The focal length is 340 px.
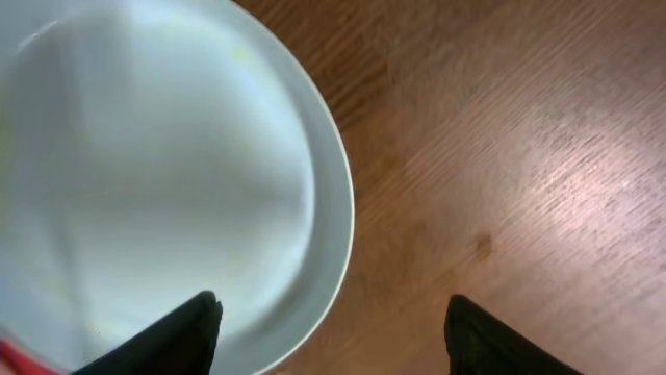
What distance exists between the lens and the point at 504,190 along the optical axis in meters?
0.154

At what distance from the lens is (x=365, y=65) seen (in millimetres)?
143

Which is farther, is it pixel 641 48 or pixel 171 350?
pixel 641 48

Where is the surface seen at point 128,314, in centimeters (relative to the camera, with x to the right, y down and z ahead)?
(-10.6, 6.7, 17.6)

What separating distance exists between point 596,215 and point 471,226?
0.057 m

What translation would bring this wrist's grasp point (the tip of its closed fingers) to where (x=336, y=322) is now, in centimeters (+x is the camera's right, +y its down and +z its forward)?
(0.4, 3.6, 8.0)

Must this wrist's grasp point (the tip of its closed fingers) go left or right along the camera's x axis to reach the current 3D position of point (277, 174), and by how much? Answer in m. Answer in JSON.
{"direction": "left", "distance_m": 0.024}

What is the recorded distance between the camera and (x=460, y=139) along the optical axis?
14.9 centimetres

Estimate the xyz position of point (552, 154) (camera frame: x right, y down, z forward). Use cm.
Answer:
(9.9, -1.4, 14.9)

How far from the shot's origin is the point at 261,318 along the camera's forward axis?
0.172 metres

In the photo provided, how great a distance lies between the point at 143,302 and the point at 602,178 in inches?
9.08

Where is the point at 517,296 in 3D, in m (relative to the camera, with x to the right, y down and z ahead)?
(0.094, 0.055, 0.167)

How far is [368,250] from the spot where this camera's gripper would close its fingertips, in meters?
0.072

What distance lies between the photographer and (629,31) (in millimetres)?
135

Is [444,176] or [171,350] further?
[444,176]

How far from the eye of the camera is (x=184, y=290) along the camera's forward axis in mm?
172

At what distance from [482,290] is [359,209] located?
2.93 inches

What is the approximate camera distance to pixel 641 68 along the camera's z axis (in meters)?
0.138

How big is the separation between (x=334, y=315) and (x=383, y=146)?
0.294 feet

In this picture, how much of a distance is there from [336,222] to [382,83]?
0.209 ft

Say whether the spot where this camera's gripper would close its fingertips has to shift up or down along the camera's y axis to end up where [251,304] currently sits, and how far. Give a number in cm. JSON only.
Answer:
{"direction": "down", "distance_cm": 2.5}

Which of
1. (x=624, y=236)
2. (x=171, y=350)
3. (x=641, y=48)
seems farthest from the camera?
(x=624, y=236)

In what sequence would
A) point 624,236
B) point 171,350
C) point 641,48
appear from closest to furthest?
point 171,350 < point 641,48 < point 624,236

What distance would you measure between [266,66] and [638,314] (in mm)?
214

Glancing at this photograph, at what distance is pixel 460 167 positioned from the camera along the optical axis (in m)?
0.152

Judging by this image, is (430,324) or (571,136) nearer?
(571,136)

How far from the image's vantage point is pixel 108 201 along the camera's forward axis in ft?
0.534
